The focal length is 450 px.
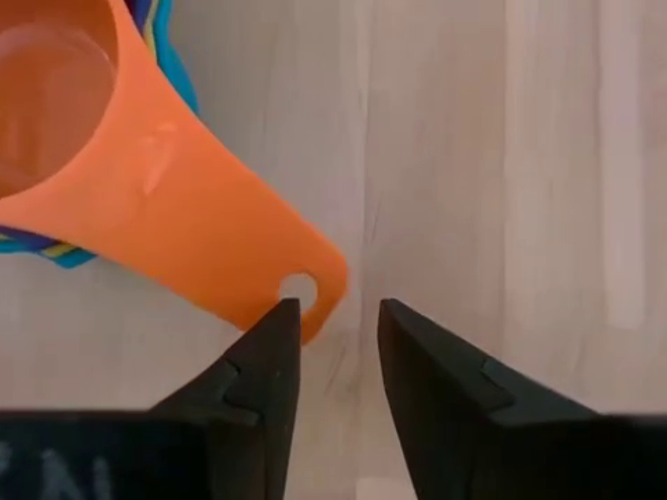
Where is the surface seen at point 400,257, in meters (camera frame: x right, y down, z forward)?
(0.023, 0.003, 0.157)

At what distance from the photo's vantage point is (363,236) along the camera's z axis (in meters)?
0.157

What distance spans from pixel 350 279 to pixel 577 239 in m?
0.078

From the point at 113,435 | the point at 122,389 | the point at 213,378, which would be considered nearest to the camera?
the point at 113,435

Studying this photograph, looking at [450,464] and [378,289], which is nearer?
[450,464]

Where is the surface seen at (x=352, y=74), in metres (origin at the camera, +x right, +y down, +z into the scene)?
(0.006, -0.063, 0.162)

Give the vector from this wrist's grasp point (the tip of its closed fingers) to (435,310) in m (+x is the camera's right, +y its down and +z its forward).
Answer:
(0.032, 0.002, 0.046)

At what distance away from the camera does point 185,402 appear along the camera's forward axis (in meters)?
0.059

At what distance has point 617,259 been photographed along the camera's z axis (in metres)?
0.158

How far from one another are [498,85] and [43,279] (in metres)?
0.176

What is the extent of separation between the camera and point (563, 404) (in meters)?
0.063

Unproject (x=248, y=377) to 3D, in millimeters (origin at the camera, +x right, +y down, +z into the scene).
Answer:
(-13, 19, 66)

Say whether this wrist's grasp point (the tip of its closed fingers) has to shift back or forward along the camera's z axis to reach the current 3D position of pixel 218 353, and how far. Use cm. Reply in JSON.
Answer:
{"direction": "forward", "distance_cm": 4.3}

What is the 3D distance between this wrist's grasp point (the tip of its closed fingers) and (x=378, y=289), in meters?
0.048

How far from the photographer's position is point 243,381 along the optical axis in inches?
2.54

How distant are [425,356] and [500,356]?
0.089 metres

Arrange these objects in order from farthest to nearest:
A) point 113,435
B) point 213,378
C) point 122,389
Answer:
point 122,389 > point 213,378 > point 113,435

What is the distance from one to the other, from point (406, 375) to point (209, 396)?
0.041 meters

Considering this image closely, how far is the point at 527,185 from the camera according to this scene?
159mm

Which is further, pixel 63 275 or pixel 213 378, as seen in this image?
pixel 63 275

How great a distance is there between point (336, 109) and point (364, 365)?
90 millimetres

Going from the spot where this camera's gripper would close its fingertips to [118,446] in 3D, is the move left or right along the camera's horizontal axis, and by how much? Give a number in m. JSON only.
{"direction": "left", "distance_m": 0.018}

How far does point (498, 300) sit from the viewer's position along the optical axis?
156 millimetres

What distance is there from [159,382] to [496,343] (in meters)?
0.116

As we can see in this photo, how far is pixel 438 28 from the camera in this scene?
16.4 centimetres

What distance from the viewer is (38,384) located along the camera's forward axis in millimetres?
150

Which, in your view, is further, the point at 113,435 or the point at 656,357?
the point at 656,357
